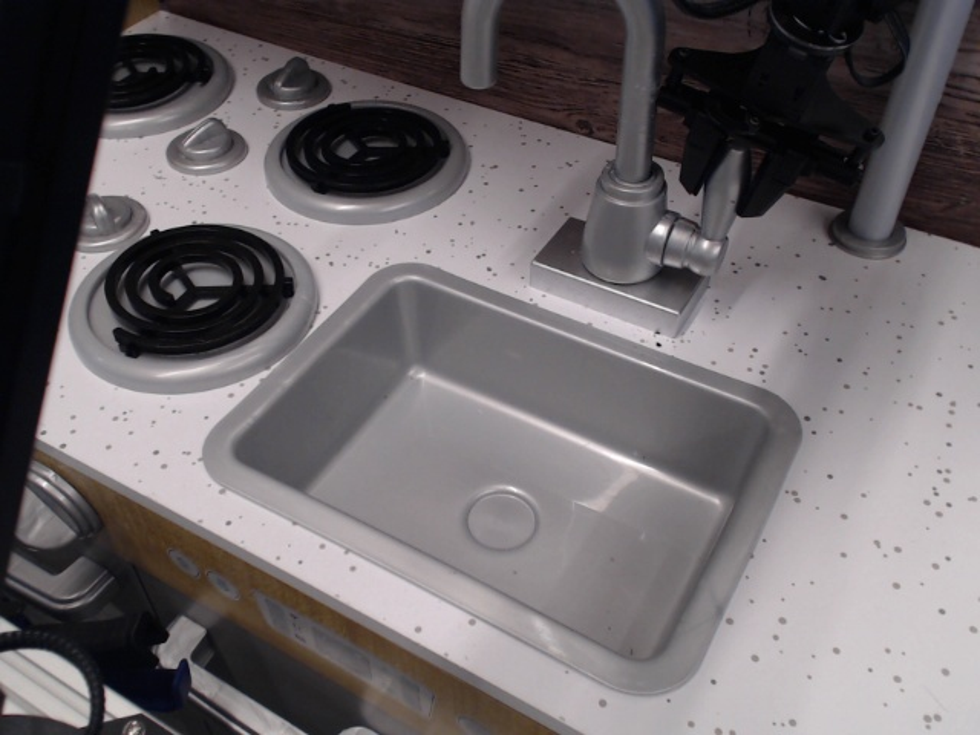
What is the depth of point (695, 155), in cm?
45.1
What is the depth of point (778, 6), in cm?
38.2
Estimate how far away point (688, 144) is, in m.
0.449
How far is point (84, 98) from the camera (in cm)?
13.4
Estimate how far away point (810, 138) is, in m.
0.427
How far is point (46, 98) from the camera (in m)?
0.130
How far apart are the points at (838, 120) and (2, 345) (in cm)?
37.5
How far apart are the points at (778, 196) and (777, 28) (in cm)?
9.4
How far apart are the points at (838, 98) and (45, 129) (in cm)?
37.9
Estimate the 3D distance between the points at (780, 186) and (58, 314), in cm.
36.9
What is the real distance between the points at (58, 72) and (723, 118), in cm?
35.9
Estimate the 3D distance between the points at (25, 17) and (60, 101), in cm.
1.3
